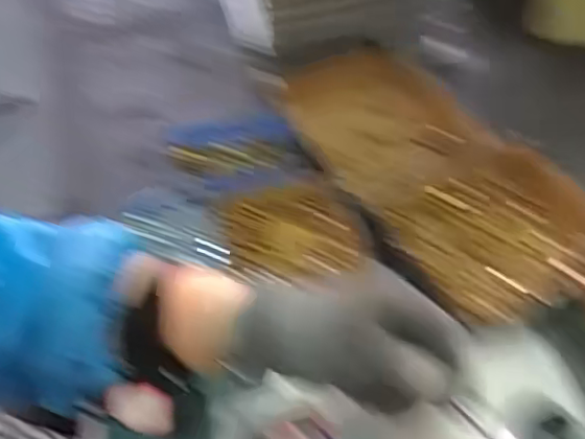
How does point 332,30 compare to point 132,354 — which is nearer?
point 132,354

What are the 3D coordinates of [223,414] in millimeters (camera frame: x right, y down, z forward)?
(-49, 138, 463)

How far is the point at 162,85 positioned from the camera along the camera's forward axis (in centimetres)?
85.0

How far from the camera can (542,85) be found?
2.826ft

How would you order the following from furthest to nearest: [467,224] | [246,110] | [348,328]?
[246,110] → [467,224] → [348,328]

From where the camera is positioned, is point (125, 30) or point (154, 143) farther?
point (125, 30)

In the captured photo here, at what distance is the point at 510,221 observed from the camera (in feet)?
2.226

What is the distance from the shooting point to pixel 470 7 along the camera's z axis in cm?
80.5

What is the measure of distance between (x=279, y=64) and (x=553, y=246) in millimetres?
382

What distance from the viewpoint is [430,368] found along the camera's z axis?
345 mm

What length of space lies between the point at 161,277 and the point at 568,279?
405mm

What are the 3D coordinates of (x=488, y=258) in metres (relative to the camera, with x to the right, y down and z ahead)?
(0.201, 0.040, 0.666)

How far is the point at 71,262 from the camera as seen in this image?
16.13 inches

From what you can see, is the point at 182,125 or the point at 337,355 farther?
the point at 182,125

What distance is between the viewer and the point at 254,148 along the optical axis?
76.0 cm

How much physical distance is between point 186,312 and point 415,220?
1.163 feet

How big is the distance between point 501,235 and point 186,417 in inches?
15.80

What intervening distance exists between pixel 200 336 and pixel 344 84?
0.460 m

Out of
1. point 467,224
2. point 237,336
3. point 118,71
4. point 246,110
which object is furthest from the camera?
point 118,71

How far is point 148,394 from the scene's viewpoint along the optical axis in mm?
401

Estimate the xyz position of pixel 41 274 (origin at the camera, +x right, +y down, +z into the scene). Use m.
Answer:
(-0.151, 0.033, 0.396)

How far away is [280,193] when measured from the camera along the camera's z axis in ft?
2.308

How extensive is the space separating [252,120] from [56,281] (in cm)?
41.0
